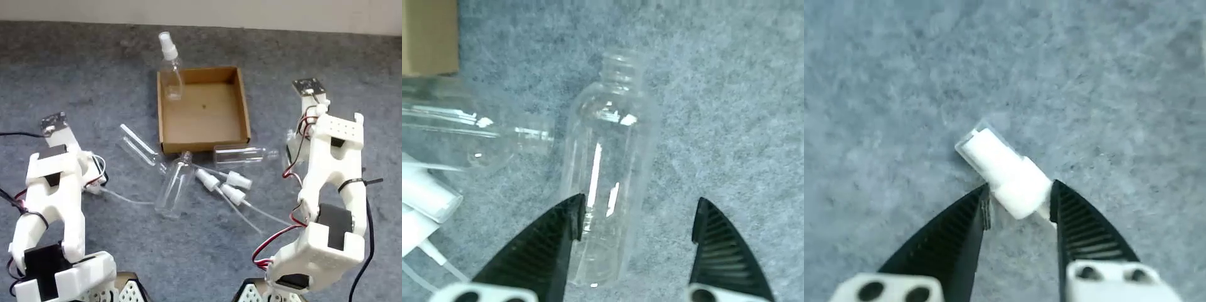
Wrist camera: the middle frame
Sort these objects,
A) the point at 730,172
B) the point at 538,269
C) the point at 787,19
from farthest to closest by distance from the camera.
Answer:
1. the point at 730,172
2. the point at 787,19
3. the point at 538,269

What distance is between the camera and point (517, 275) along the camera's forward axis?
8.2 centimetres

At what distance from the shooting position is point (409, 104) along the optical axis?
0.475ft

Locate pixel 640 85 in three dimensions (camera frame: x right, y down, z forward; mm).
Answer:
(16, -34, 144)

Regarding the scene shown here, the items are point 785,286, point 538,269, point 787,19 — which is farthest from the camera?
point 785,286

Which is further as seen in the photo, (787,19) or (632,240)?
(632,240)

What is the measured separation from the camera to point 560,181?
16.0cm

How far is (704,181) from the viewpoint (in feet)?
0.529

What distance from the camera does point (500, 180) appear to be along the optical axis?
0.159m

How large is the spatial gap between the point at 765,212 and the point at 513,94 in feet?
0.515

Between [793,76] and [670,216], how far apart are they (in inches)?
3.89

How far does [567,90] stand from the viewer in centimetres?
14.4

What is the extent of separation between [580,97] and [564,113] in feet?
0.042

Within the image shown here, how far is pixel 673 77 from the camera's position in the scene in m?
0.143

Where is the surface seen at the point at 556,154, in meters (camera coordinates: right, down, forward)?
(-0.029, 0.002, 0.155)

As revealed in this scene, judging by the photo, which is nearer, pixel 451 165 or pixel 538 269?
pixel 538 269

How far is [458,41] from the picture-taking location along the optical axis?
0.434 ft

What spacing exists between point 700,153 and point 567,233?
8.8 cm

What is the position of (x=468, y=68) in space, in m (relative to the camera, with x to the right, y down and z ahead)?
(-0.069, -0.040, 0.140)

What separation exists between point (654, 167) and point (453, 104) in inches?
4.36

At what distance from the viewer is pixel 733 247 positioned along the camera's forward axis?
0.092 m

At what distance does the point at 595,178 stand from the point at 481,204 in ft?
0.222

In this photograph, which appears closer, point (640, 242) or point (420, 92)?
point (420, 92)
